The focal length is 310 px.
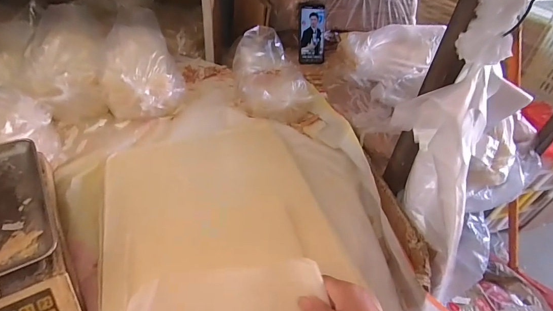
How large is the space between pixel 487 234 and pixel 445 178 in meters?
0.528

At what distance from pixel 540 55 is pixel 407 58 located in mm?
919

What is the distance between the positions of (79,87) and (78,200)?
25.2cm

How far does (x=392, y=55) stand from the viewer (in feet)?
3.047

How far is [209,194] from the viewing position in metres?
0.534

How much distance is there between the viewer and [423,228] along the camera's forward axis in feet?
1.591

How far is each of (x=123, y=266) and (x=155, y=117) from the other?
36.7cm

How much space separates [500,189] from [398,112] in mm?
400

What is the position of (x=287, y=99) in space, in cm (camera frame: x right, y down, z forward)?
(2.4, -12.3, 70.1)

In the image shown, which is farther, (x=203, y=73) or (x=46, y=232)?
(x=203, y=73)

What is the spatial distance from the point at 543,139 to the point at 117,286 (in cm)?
88.3

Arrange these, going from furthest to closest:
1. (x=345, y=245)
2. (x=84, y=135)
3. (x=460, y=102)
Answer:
(x=84, y=135)
(x=345, y=245)
(x=460, y=102)

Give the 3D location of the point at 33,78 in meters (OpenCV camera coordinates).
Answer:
(-0.498, -0.158, 0.640)

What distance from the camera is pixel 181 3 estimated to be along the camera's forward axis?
45.98 inches

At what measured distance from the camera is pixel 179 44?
37.64 inches

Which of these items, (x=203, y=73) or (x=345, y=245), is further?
(x=203, y=73)

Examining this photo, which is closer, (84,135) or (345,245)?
(345,245)

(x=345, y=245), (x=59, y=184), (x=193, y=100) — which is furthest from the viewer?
(x=193, y=100)

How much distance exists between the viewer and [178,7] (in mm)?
1143

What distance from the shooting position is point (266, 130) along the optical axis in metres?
0.680

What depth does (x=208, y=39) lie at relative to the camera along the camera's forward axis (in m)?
0.904

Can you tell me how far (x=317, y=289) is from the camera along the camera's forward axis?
1.246 feet

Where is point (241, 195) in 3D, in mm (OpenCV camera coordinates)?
(-59, 67, 530)
